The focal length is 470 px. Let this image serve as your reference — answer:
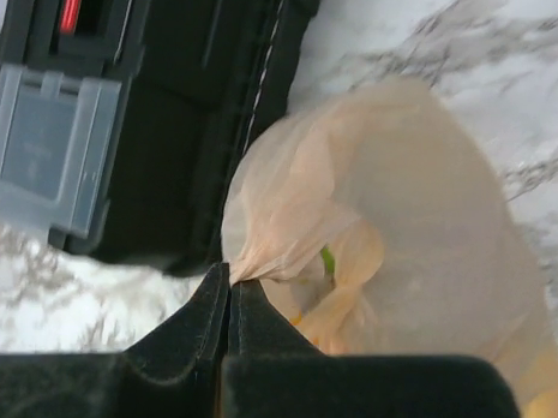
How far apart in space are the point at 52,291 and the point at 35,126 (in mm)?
365

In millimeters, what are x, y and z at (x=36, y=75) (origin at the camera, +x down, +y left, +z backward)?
(-100, 182, -342)

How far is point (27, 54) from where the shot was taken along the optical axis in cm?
34.9

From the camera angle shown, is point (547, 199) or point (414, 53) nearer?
point (547, 199)

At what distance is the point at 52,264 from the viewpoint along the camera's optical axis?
63.4 centimetres

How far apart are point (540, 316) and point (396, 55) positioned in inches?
9.62

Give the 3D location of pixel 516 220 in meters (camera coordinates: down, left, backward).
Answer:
(0.009, -0.186, -0.377)

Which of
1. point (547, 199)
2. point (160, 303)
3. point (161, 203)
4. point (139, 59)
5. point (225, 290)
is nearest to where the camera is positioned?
point (225, 290)

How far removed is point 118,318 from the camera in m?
0.571

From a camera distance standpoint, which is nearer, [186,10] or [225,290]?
[225,290]

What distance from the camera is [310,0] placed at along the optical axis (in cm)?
43.8

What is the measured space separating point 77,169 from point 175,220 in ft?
0.255

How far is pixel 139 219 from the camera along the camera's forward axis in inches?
12.63

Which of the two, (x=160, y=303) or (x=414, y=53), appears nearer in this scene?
(x=414, y=53)

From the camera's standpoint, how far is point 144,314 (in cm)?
55.2

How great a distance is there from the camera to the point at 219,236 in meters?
0.375

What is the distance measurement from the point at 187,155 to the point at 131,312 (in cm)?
29.4

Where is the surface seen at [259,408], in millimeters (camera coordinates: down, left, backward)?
(14, 1, -32)

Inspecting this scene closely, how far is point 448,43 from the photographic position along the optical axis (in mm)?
409

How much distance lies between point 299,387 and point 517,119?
1.323ft

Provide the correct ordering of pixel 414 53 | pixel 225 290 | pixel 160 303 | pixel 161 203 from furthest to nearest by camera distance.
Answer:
pixel 160 303 > pixel 414 53 > pixel 161 203 > pixel 225 290

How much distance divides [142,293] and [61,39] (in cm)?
31.6

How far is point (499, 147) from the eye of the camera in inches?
15.19
